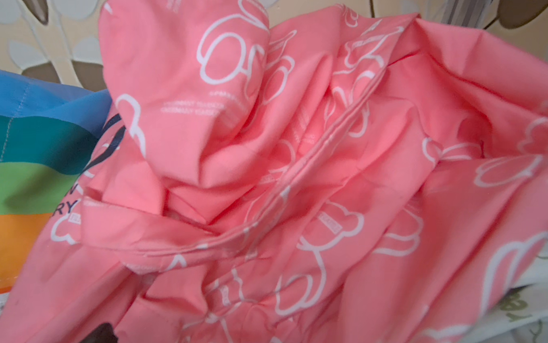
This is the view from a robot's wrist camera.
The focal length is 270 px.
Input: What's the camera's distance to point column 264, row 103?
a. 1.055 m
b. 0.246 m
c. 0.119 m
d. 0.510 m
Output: c
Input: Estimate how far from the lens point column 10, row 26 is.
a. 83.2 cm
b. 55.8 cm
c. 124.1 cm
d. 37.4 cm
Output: d
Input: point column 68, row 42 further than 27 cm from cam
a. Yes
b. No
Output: a
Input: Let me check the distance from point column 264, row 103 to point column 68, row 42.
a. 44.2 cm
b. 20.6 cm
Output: a
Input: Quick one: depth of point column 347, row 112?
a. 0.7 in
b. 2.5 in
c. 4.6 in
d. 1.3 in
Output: c
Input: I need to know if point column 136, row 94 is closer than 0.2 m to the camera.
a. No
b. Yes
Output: b
